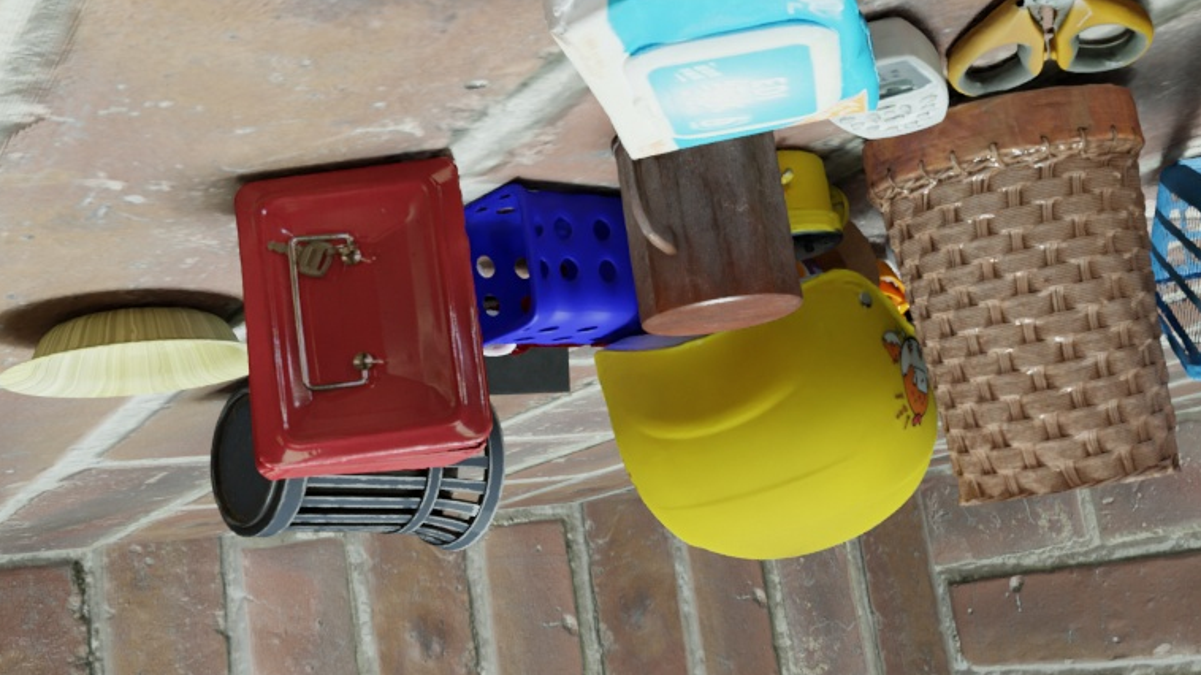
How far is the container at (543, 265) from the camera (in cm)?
88.1
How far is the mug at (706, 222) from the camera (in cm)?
76.9
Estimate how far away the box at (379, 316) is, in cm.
80.2
